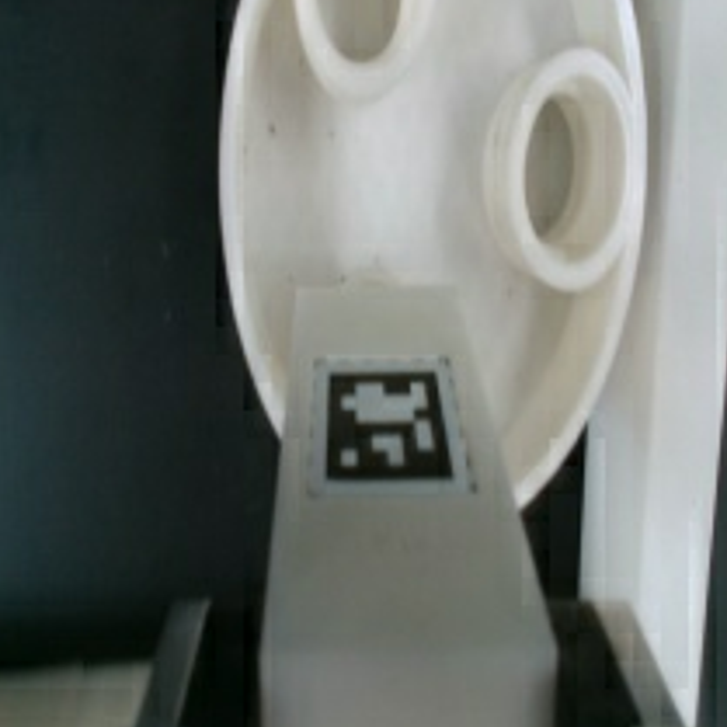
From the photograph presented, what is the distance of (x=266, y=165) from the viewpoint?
0.465ft

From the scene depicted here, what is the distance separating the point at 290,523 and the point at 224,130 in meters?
0.068

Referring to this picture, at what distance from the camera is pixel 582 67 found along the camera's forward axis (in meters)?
0.131

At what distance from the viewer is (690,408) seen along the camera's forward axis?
140 millimetres

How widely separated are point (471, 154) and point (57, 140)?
11.0 centimetres

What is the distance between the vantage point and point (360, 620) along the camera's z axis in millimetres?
62

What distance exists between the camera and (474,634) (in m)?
0.062

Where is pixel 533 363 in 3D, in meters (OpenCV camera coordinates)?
(0.047, 0.000, 0.153)

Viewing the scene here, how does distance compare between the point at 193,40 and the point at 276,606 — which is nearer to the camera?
the point at 276,606

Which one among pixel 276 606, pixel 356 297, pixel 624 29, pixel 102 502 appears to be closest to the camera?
pixel 276 606

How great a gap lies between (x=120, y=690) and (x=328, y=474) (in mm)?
107

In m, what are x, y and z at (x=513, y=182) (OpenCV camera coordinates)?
(0.035, -0.024, 0.130)

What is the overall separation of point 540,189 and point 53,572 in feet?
0.491

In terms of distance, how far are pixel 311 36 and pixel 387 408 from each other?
6.4cm

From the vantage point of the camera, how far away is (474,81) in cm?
14.8

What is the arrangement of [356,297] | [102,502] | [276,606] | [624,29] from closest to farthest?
[276,606], [356,297], [624,29], [102,502]

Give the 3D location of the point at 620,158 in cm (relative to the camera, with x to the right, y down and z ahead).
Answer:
(6.2, -2.8, 13.4)

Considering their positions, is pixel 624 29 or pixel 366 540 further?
pixel 624 29

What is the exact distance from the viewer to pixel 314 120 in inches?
5.69

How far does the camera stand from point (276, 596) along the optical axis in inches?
2.51

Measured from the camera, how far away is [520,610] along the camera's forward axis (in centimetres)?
6.4

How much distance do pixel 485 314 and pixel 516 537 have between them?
88 mm

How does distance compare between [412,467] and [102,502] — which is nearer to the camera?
[412,467]
